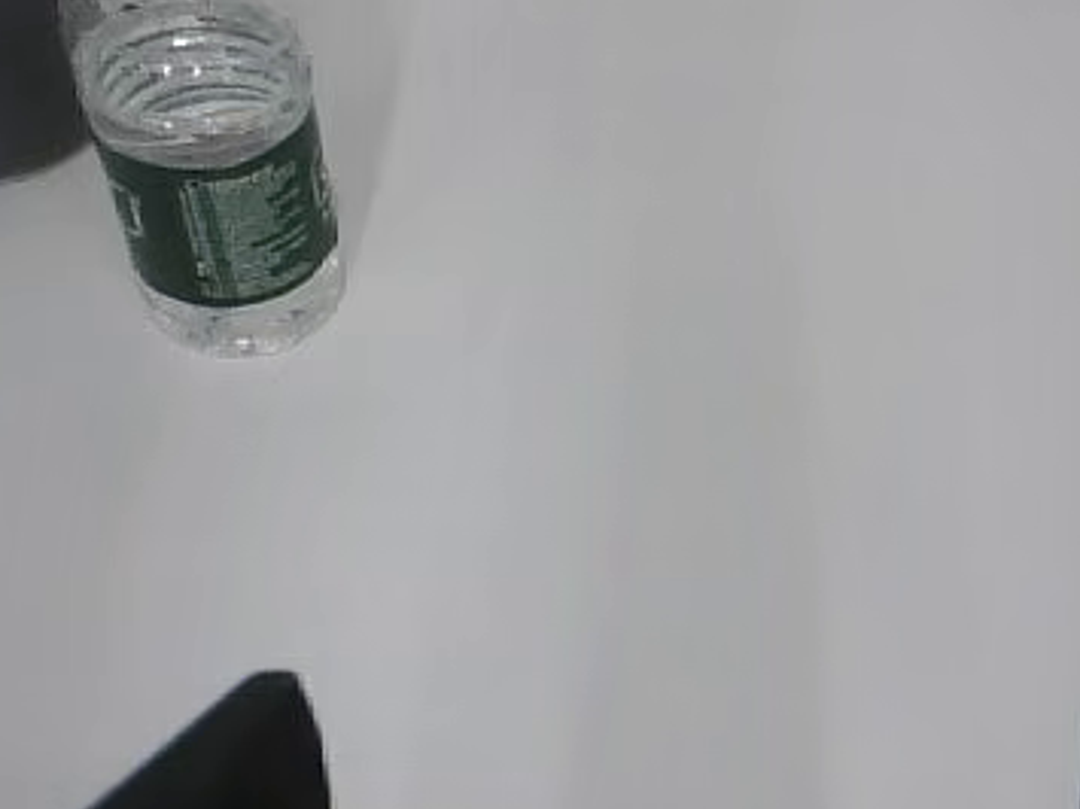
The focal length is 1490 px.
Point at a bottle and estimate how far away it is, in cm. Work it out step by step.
Location: (190, 59)
Opposite edges: (86, 103), (301, 36)
Size in the image = sqrt((301 - 86)**2 + (103 - 36)**2) = 225 px
Physical size ~ 5.9 cm
Depth = focal length * physical size / size in the image = 1490 * 5.9 / 225 = 39.1 cm
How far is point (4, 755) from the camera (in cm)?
38.2
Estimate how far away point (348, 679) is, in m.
0.401
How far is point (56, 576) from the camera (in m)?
0.417
